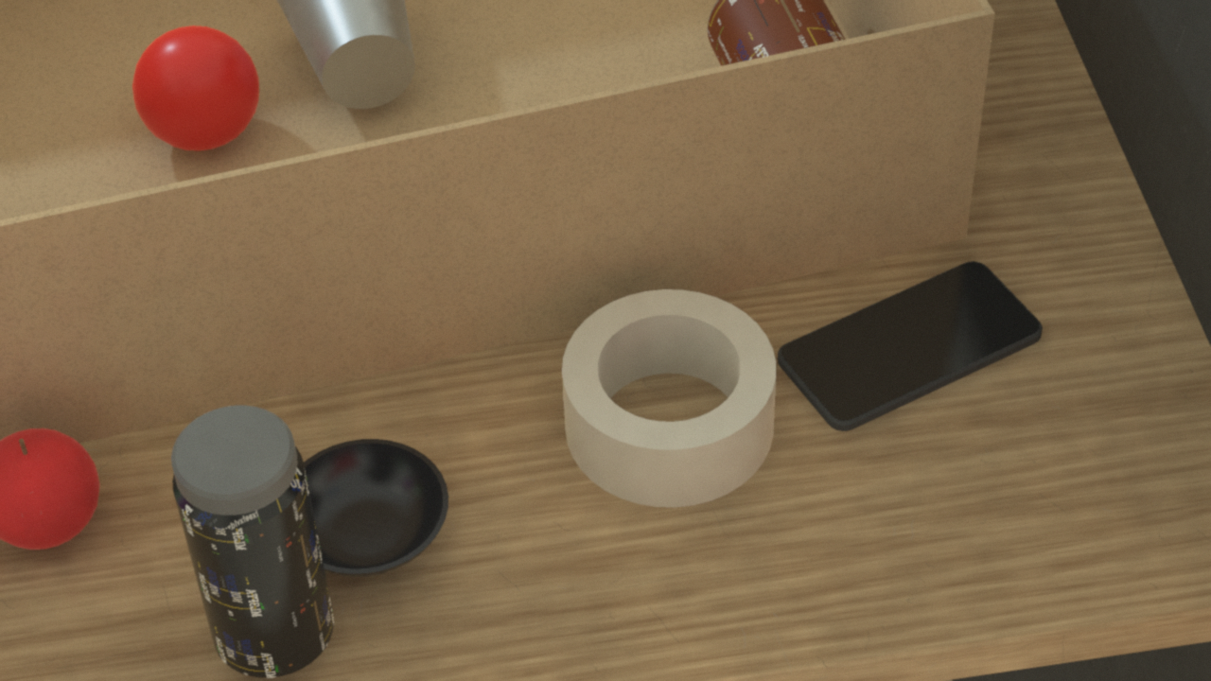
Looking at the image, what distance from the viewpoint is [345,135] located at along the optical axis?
4.668 ft

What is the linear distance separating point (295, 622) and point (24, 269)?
0.227m

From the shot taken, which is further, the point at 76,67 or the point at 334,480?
the point at 76,67

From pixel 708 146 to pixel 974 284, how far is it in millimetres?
188

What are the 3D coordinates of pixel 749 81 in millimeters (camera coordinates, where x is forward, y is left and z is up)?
(1213, -76, 136)

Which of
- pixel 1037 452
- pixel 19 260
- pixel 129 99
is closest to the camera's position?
pixel 19 260

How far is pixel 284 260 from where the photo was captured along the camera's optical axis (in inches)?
47.66

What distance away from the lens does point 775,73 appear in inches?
47.79

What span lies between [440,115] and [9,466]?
1.252 ft

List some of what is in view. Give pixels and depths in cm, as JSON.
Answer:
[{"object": "jar", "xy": [253, 540], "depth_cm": 107.1}]

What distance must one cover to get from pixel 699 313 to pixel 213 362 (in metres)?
0.265

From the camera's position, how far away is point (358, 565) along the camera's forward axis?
3.935 ft

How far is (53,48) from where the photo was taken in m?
1.486

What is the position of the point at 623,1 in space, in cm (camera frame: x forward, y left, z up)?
(150.2, -1.1, 22.1)

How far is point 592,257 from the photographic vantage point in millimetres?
1276

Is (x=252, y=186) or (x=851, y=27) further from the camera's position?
(x=851, y=27)

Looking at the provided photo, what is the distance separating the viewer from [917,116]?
4.161ft

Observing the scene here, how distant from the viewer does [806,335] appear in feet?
4.247
